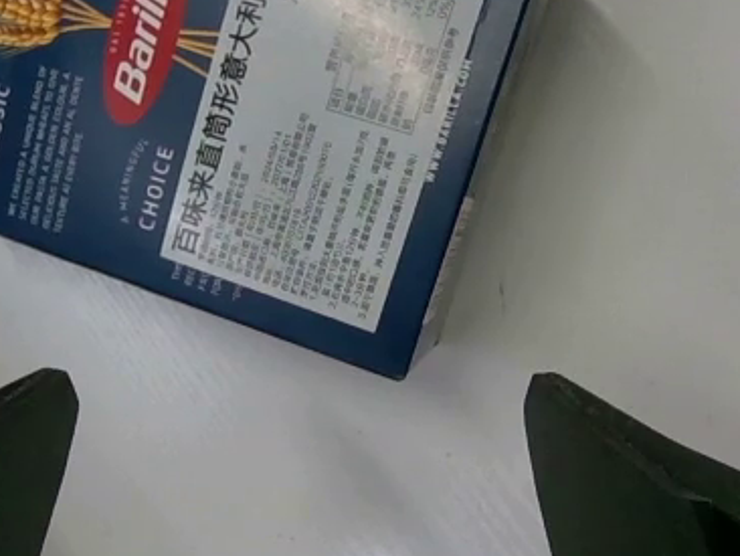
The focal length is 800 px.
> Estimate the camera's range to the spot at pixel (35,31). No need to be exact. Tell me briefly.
That's 0.23 m.
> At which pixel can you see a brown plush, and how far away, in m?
I'd need a view that shows the brown plush, and this one doesn't.
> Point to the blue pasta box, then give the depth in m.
(205,71), 0.22 m
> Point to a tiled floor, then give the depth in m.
I can't find the tiled floor in this picture.
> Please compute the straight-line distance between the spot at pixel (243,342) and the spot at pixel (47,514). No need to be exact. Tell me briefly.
About 0.16 m.
